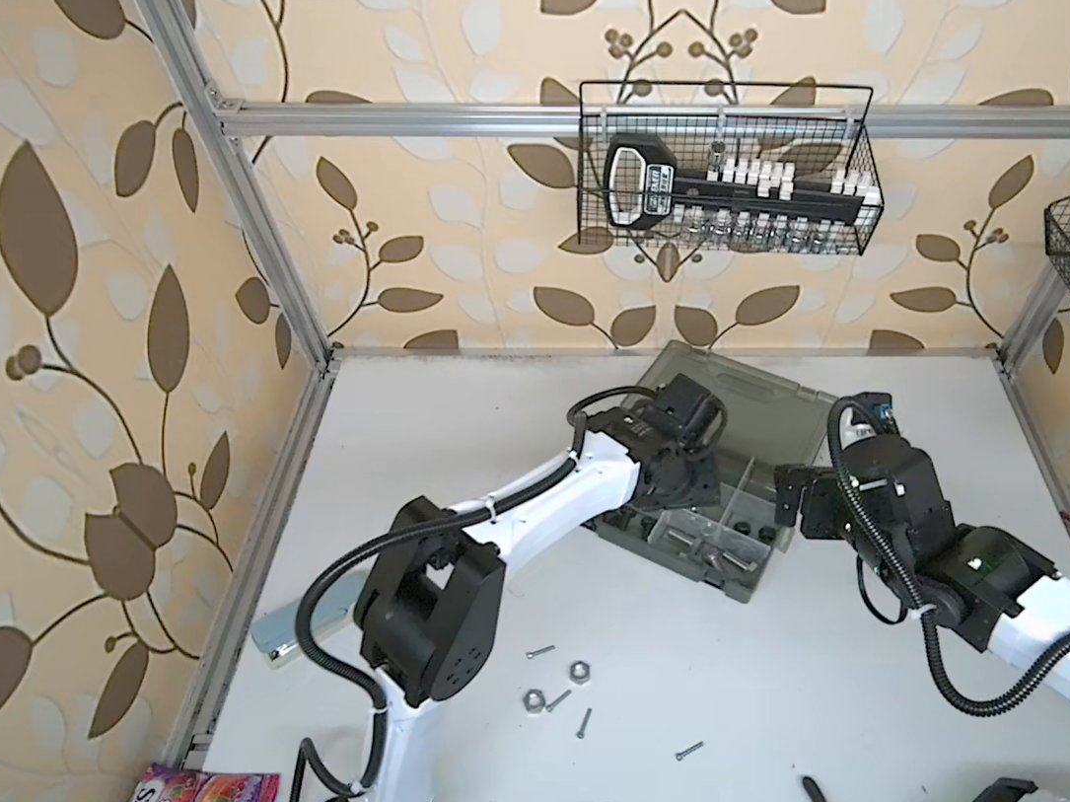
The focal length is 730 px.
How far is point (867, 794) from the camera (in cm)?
79.9
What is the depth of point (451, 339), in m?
1.25
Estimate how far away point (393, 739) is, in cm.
57.7
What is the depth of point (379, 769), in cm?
59.5
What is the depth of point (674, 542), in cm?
99.4
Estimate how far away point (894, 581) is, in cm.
56.8
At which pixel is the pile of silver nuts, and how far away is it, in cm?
(579, 671), 88.6 cm
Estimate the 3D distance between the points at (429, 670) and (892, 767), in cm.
57.1
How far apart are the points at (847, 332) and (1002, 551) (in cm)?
74.0
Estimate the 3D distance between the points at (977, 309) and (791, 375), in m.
0.33
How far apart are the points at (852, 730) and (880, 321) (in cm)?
66.6
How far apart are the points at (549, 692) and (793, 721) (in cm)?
29.1
